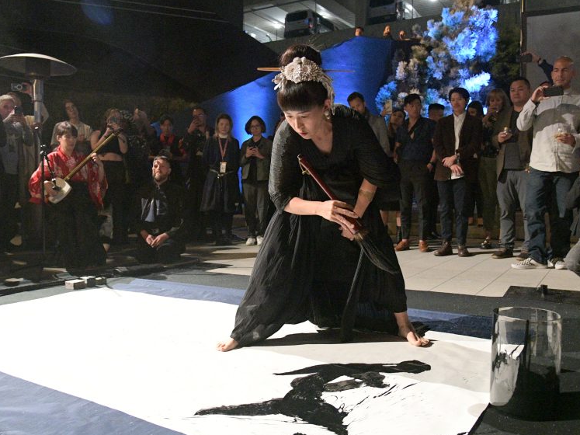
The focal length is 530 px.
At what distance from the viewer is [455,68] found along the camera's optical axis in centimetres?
968

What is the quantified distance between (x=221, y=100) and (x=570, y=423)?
21.8 feet

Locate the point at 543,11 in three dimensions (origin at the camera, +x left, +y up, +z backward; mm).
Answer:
(-2778, 2262, -5772)

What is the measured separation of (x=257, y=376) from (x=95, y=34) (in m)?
4.16

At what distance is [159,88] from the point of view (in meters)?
5.78

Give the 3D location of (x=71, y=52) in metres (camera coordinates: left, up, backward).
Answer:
(1.92, 1.45, -4.68)

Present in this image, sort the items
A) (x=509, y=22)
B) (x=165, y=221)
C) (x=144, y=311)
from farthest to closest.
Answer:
(x=509, y=22) > (x=165, y=221) > (x=144, y=311)

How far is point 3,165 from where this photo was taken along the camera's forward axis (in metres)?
4.61

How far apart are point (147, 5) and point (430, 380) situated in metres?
4.89

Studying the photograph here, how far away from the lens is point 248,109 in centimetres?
791

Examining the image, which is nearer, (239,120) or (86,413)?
(86,413)

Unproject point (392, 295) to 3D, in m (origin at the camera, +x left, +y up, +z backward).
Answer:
(-0.41, -0.31, -2.13)

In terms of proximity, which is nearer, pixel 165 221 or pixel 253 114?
pixel 165 221

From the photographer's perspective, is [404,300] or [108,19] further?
[108,19]

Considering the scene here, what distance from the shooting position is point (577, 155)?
3830mm

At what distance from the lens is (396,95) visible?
30.9ft

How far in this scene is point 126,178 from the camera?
532cm

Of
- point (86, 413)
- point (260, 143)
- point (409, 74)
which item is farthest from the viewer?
point (409, 74)

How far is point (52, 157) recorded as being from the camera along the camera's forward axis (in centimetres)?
419

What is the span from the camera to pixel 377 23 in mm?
14314

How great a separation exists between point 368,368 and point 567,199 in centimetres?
238

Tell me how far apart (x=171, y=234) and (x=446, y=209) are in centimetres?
243

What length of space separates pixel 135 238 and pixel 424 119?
3492 mm
